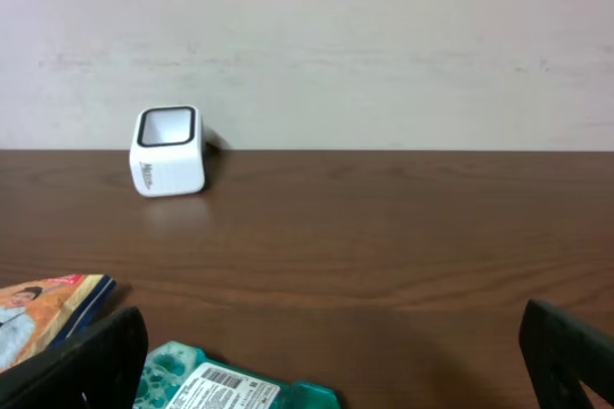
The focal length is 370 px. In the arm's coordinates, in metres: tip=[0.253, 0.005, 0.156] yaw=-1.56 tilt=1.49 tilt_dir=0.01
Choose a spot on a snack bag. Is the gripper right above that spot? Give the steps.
Snack bag: at (23, 317)
Where the gripper would land: below the picture
Gap right in the picture ≈ -0.205 m
Gap up in the picture ≈ 0.108 m
Picture right, in the arm's axes = (cos(yaw), sin(yaw)) = (cos(-1.56), sin(-1.56)) = (0.011, -1.000)
Picture up, in the arm's axes = (-sin(yaw), cos(yaw)) = (1.000, 0.011)
Move = gap right × picture right + gap up × picture up = -0.205 × (0.011, -1.000) + 0.108 × (1.000, 0.011) = (0.106, 0.206) m
Target = tip + move = (0.253, 0.005) + (0.106, 0.206) = (0.359, 0.211) m
Length of the move = √(0.106² + 0.206²) = 0.232 m
Lined up (within 0.02 m)? 0.232 ≥ 0.02, so no
